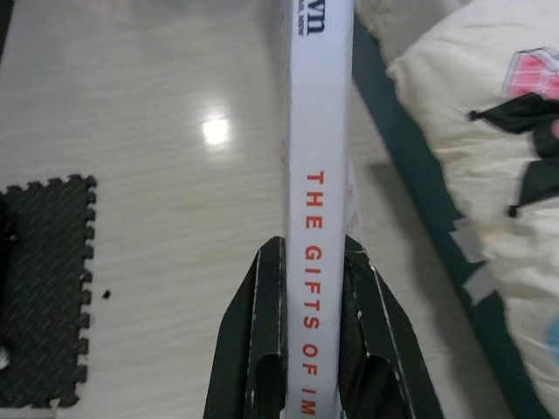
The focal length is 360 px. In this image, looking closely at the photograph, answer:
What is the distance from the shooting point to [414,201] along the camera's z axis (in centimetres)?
91.7

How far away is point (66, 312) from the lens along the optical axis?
31.23 inches

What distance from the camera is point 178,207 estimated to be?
94.9 cm

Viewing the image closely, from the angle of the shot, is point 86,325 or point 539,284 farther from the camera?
point 86,325

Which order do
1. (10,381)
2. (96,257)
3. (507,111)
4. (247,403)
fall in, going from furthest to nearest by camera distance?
(96,257), (10,381), (507,111), (247,403)

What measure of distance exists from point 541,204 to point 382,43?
0.725 m

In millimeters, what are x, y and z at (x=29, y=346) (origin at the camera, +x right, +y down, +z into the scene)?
(-544, 294, 751)

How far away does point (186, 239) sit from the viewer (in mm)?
896

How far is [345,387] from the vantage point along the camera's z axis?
7.5 centimetres

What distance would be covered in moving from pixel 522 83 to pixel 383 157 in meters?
0.552

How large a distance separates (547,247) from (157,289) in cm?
74.5

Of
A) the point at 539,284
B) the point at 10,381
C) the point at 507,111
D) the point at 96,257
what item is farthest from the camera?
the point at 96,257

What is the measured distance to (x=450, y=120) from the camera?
1.869 feet

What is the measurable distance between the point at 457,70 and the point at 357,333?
601 mm

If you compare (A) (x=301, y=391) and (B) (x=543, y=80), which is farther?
(B) (x=543, y=80)

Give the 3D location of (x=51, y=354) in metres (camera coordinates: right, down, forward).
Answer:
(-0.497, 0.311, 0.748)

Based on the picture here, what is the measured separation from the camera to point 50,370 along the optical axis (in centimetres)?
73.4

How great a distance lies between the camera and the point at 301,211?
0.072 m

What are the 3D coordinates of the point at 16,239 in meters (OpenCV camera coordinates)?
(-0.646, 0.078, 0.848)

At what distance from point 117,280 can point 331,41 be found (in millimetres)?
907

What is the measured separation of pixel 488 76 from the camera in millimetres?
521

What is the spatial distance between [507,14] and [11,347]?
3.598 ft

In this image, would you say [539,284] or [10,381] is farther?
[10,381]
